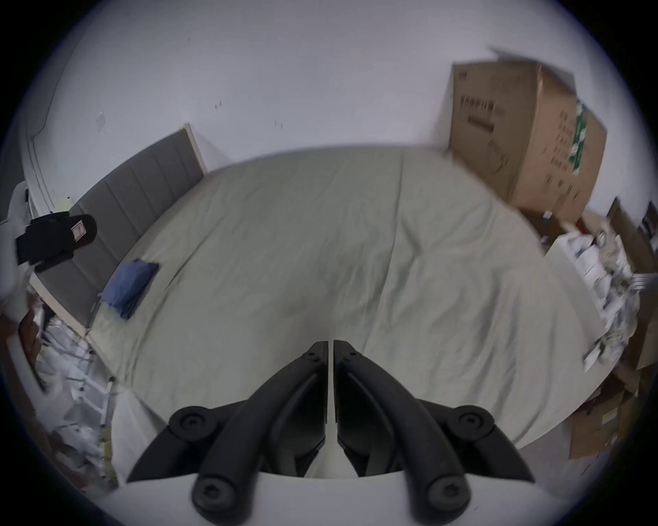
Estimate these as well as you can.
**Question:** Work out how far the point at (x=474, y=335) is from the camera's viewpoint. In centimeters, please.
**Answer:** ~23.7 centimetres.

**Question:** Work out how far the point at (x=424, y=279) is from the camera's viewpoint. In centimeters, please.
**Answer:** ~31.9 centimetres.

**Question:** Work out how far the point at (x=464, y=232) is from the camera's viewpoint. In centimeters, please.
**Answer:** ~38.3 centimetres.

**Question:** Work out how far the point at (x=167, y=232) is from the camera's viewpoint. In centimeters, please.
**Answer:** ~58.5 centimetres.

